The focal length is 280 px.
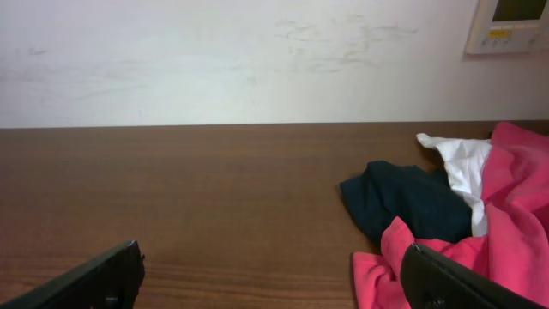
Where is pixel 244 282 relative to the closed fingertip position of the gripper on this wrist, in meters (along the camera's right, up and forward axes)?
(-0.027, -0.095, 0.185)

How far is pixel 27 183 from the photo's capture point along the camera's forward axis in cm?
46.1

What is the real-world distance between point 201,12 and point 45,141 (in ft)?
1.448

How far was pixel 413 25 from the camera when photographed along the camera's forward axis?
1.713 feet

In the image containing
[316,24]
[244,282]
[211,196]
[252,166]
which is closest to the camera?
[244,282]

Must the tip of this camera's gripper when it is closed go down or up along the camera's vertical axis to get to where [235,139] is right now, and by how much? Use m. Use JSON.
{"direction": "up", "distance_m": 0.064}

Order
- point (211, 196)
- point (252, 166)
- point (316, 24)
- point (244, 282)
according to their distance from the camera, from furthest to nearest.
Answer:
1. point (316, 24)
2. point (252, 166)
3. point (211, 196)
4. point (244, 282)

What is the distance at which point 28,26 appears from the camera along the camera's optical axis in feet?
1.842

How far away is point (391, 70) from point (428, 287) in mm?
563

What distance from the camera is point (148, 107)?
631mm

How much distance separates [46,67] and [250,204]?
56.8cm

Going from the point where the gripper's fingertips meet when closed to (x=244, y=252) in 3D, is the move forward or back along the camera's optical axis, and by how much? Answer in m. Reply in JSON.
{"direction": "forward", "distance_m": 0.220}

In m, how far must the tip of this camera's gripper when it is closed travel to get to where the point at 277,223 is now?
0.264

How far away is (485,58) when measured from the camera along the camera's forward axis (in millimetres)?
542

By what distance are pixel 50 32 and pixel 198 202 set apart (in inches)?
19.73

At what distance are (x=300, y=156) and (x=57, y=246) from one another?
368mm

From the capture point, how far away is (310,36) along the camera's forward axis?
21.37 inches

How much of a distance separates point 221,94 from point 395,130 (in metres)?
0.376

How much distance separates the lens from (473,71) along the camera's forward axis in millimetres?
555

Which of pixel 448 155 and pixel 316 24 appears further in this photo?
pixel 316 24

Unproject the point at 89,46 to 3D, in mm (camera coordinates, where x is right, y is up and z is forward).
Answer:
(-379, 222, 574)

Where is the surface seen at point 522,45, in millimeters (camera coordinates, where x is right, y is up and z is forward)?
(471, 202, 519)

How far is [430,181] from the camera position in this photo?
371 millimetres

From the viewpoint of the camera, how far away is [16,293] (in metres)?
0.281

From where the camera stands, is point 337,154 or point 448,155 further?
point 337,154

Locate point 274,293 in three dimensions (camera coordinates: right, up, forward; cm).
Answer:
(0.3, -13.5, 26.9)

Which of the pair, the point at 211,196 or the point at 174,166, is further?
the point at 174,166
